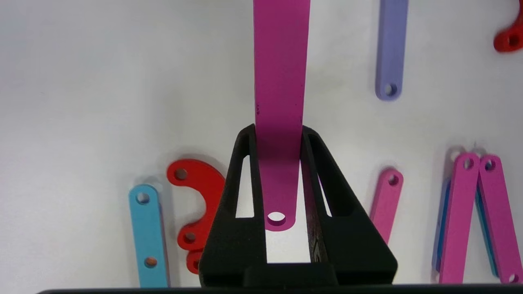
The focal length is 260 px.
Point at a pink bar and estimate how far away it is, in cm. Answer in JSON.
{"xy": [280, 14], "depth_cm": 9.7}
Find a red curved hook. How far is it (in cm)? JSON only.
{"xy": [191, 174], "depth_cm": 19.2}
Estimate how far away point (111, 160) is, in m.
0.192
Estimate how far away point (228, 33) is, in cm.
18.8
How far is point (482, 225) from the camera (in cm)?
23.5
